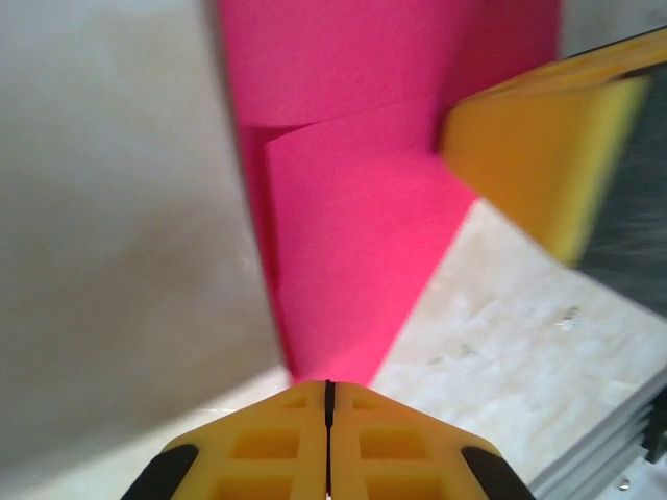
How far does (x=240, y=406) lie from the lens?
4.00 inches

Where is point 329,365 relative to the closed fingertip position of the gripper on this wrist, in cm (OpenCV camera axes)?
(0.0, -0.4, 1.7)

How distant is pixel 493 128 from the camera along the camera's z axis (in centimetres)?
8.6

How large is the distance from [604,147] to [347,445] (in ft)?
0.215

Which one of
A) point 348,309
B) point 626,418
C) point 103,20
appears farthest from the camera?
point 626,418

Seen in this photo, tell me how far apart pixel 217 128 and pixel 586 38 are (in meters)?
0.112

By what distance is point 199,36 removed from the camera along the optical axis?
2.73 inches

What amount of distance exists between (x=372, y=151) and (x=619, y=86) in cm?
4.7

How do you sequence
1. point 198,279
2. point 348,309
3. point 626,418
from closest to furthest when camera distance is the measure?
point 198,279 < point 348,309 < point 626,418

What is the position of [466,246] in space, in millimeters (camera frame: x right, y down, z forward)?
(42, -2, 124)

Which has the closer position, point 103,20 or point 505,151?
point 103,20

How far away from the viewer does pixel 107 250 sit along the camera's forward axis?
0.242 ft

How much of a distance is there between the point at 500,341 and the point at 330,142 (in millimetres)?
107

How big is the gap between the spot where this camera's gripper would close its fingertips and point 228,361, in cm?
2.5

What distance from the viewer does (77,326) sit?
0.248 ft

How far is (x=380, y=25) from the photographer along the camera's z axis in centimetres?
8.4

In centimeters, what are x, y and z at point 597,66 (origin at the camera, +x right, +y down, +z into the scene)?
(5.6, -3.8, 8.3)

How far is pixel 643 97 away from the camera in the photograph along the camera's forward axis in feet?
0.210

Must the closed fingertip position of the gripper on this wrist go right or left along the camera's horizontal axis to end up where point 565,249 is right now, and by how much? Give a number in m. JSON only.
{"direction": "right", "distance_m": 0.045}

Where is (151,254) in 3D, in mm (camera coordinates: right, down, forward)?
(-33, 0, 78)

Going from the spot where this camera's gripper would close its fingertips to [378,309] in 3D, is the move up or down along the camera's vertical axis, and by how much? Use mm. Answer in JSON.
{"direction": "up", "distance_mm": 19}

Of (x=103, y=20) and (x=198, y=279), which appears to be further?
(x=198, y=279)

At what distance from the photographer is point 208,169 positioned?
78 millimetres

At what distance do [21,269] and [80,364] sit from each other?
2.2 centimetres

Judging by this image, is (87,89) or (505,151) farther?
(505,151)

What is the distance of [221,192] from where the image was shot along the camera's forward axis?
8.1cm
